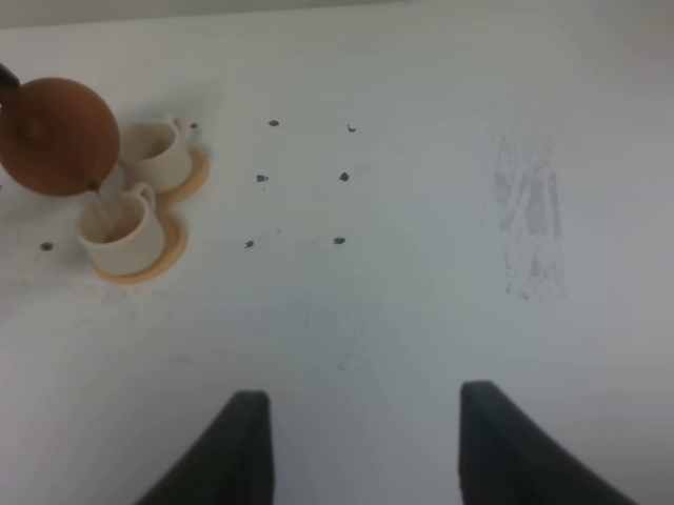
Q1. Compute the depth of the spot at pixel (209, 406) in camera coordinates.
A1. 15.9 inches

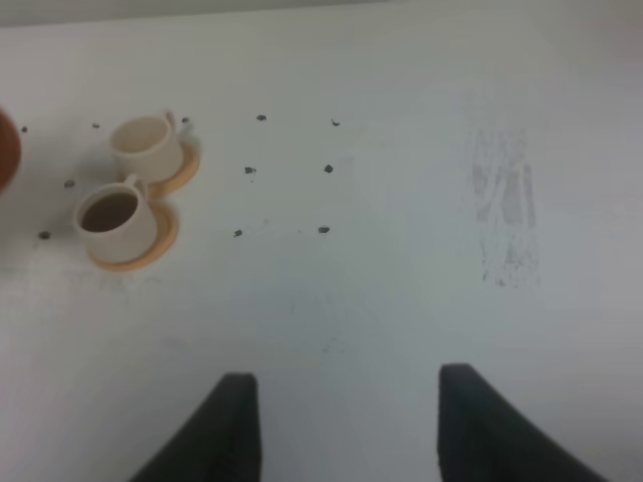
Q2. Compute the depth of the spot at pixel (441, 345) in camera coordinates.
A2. 15.7 inches

